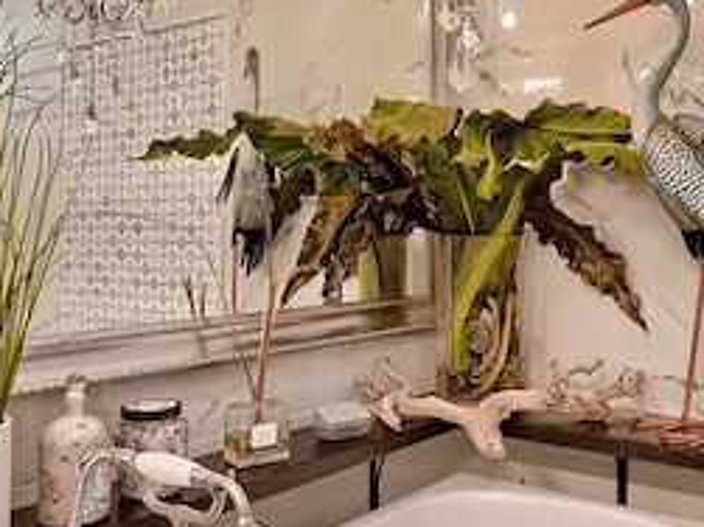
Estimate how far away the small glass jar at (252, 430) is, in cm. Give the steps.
Edges: (248, 401), (248, 469)
Real span: about 12.5 cm
Span in pixels = 469 - 401 = 68 px
Focal length: about 790 px
Depth = focal length * real span / span in pixels = 790 * 12.5 / 68 = 145.2 cm
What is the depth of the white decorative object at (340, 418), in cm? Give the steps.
Edges: (313, 427), (374, 417)
Real span: about 12.8 cm
Span in pixels = sqrt((374 - 313)^2 + (427 - 417)^2) = 62 px
Depth = focal length * real span / span in pixels = 790 * 12.8 / 62 = 163.1 cm
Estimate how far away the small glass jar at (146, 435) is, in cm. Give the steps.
Edges: (138, 399), (137, 498)
Real span: about 15.7 cm
Span in pixels = sqrt((138 - 137)^2 + (498 - 399)^2) = 99 px
Depth = focal length * real span / span in pixels = 790 * 15.7 / 99 = 125.3 cm
